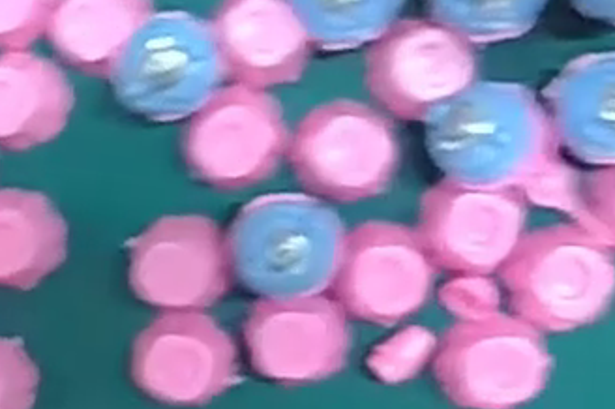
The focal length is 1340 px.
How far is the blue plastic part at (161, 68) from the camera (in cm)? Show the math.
Opposite edges: (167, 11), (167, 124)
Physical size ≈ 2.2 cm
Size in the image = 124 - 11 = 113 px
Distance = focal length * physical size / size in the image = 1340 * 2.2 / 113 = 26.1 cm
